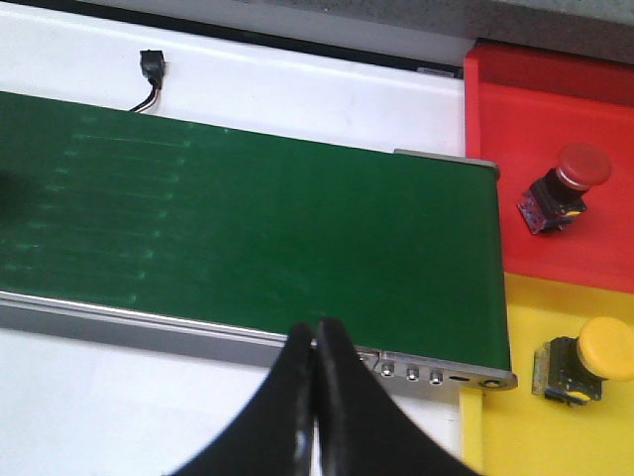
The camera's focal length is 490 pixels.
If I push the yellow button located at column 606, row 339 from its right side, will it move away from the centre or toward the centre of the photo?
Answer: Toward the centre.
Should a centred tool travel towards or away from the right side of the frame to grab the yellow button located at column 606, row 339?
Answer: Towards.
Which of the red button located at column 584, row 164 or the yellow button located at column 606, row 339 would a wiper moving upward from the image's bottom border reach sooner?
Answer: The yellow button.
